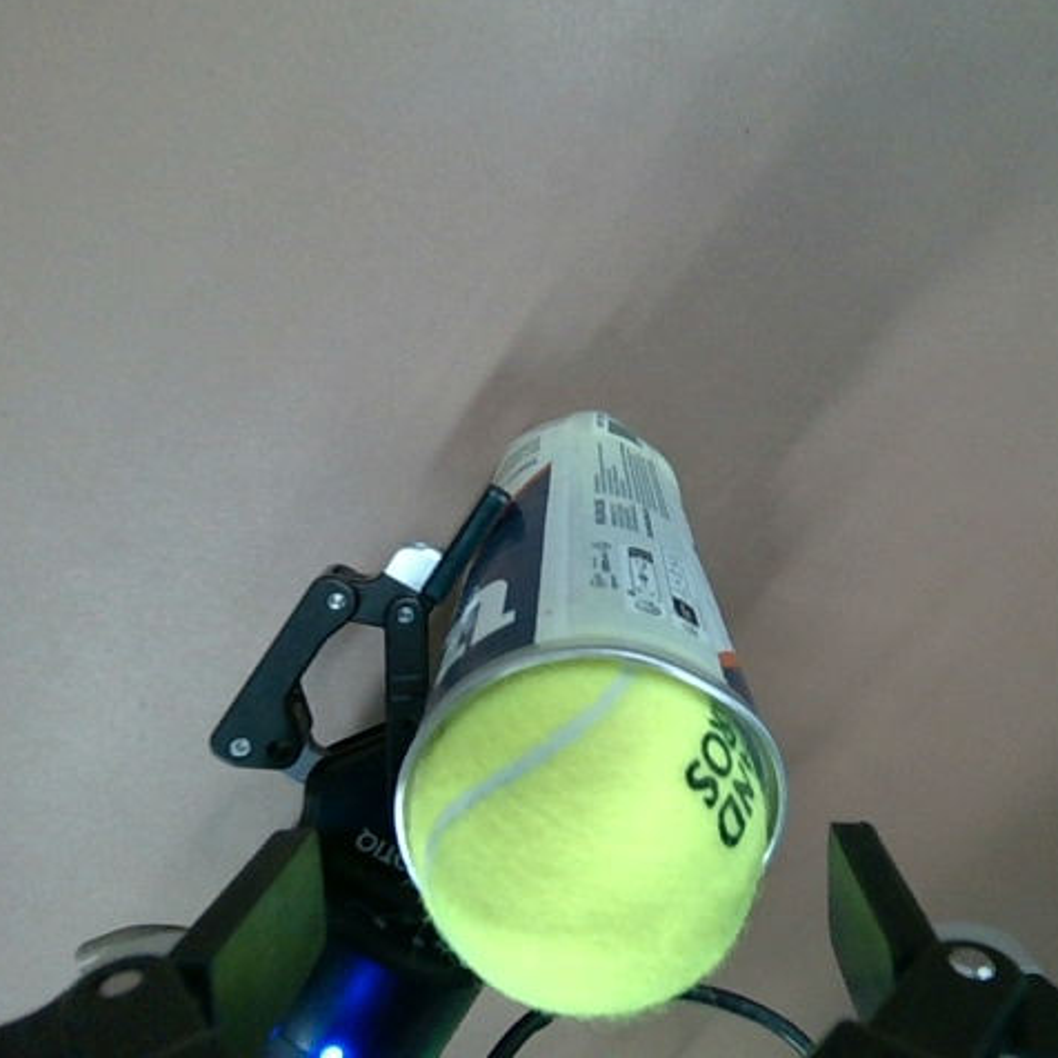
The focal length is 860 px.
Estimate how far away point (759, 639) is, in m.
0.39
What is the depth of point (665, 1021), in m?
0.45
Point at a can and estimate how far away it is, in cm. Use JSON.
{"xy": [587, 570], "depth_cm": 18.5}
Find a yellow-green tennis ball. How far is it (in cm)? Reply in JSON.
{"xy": [587, 812], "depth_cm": 14.5}
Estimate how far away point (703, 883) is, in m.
0.15
